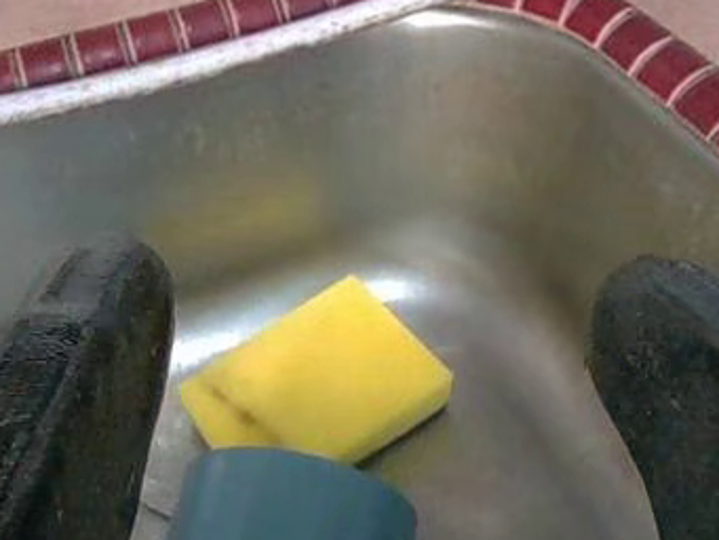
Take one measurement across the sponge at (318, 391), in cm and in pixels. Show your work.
True size ≈ 6.9 cm
Edge pixels: (275, 324), (361, 459)
Size in the image = √((361 − 275)² + (459 − 324)²) = 160 px
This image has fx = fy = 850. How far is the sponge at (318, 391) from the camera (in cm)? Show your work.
Depth = focal length × true size ÷ size in the image = 850 × 6.9 ÷ 160 = 36.7 cm
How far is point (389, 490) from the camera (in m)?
0.27
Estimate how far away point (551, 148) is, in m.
0.32
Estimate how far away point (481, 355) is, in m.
0.37
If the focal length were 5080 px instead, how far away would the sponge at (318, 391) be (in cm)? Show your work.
Depth = focal length × true size ÷ size in the image = 5080 × 6.9 ÷ 160 = 219.1 cm
